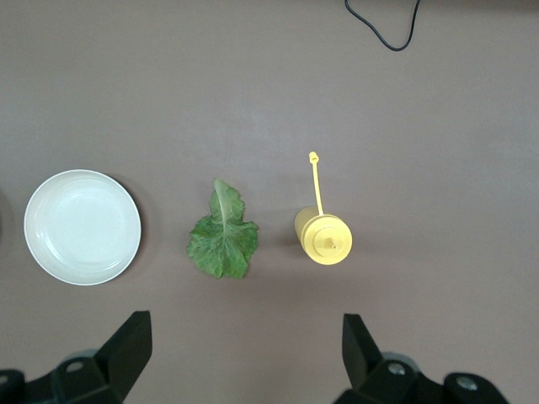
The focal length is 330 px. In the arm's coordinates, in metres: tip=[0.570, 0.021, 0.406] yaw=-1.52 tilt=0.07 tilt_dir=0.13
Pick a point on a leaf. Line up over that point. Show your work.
Leaf: at (221, 247)
Going straight down, the gripper lands at: (264, 227)
Offset right in the picture: about -0.074 m
Offset up in the picture: about -0.031 m
Picture right, in the arm's axes = (cos(yaw), sin(yaw)) = (cos(-1.52), sin(-1.52)) = (0.051, -0.999)
Picture up, in the arm's axes = (-sin(yaw), cos(yaw)) = (0.999, 0.051)
Move = offset right * picture right + offset up * picture up = -0.074 * (0.051, -0.999) + (-0.031) * (0.999, 0.051) = (-0.035, 0.072) m
Goal = tip + move = (0.570, 0.021) + (-0.035, 0.072) = (0.535, 0.093) m
Length of the move = sqrt((-0.035)^2 + 0.072^2) = 0.080 m
Lined up before moving (within 0.02 m)? 0.080 >= 0.02, so no
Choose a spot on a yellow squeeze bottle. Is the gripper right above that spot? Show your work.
Yellow squeeze bottle: at (324, 236)
Going straight down, the gripper lands at: (264, 227)
Offset right in the picture: about 0.078 m
Offset up in the picture: about 0.008 m (measured in the arm's xy plane; from this camera angle, the point appears below the landing spot)
Picture right, in the arm's axes = (cos(yaw), sin(yaw)) = (cos(-1.52), sin(-1.52)) = (0.051, -0.999)
Picture up, in the arm's axes = (-sin(yaw), cos(yaw)) = (0.999, 0.051)
Move = offset right * picture right + offset up * picture up = 0.078 * (0.051, -0.999) + 0.008 * (0.999, 0.051) = (0.012, -0.078) m
Goal = tip + move = (0.570, 0.021) + (0.012, -0.078) = (0.582, -0.057) m
Length of the move = sqrt(0.012^2 + (-0.078)^2) = 0.079 m
Lined up (within 0.02 m)? 0.079 >= 0.02, so no
